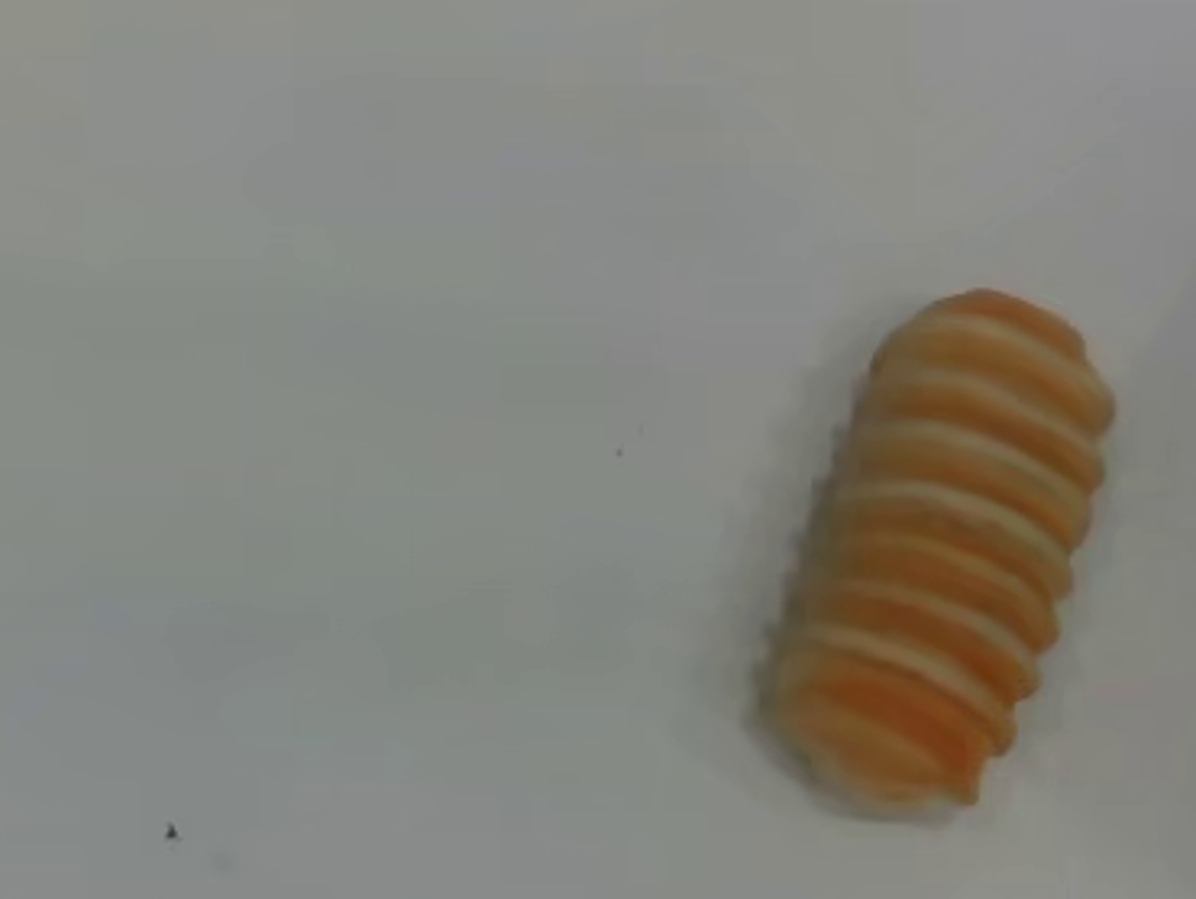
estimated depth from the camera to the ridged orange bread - 19.0 inches
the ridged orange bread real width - 2.4 inches
